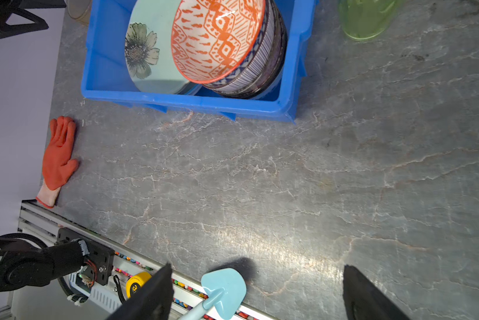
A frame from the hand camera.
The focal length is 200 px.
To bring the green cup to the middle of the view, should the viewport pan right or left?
Right.

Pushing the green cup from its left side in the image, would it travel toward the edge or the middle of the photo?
The edge.

